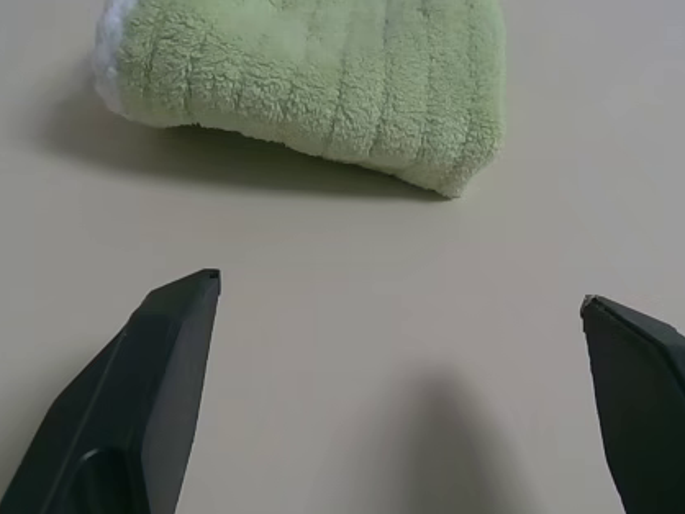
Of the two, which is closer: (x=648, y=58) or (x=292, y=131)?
(x=292, y=131)

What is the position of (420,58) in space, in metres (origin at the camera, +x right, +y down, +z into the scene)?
(0.021, -0.055, 0.179)

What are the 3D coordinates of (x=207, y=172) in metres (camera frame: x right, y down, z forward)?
(-0.043, -0.027, 0.210)

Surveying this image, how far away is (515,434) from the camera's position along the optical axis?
0.491 ft

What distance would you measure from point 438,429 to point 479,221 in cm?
6.9

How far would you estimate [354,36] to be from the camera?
0.595 ft

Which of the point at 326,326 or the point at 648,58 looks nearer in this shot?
the point at 326,326

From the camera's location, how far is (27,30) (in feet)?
0.88

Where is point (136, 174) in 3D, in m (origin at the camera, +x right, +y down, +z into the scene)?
(-0.066, -0.027, 0.210)

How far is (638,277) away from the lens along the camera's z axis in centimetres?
17.8

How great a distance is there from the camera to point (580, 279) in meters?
0.18

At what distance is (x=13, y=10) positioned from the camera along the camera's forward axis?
28.0cm

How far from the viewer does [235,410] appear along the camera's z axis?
0.15 m

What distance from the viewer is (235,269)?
0.603 ft

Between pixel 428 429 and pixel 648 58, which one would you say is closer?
pixel 428 429

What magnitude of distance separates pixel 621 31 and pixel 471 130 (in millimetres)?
129

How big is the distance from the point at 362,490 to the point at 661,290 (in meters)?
0.10

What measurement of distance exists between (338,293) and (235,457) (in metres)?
0.05

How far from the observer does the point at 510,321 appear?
0.558 feet

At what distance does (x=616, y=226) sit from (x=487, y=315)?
5.3 cm

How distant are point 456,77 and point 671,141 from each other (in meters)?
0.09
